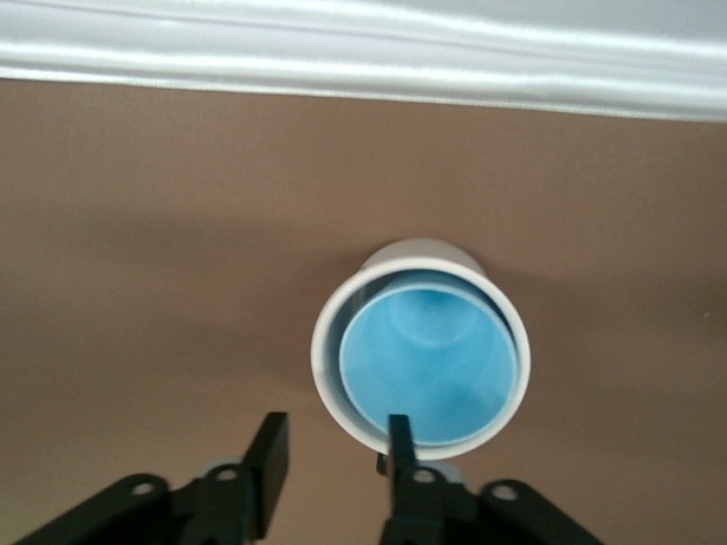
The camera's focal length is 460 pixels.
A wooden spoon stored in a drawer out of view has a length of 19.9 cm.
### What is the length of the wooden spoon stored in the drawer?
The wooden spoon is 19.9 cm long.

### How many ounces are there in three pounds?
There are 48 ounces in three pounds.

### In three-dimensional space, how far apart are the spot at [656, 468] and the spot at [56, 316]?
40 cm

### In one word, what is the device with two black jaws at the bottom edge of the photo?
Gripper

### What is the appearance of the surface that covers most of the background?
The surface is plain, smooth and brown.

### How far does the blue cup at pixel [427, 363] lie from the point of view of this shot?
26 cm

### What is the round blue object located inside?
The round blue object is inside a white cup.

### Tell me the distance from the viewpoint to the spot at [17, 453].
34 cm

